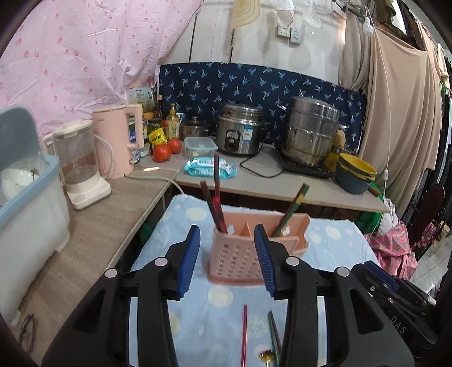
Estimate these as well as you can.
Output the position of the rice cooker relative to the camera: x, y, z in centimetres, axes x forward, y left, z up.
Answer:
(81.1, -6.9, 24.6)
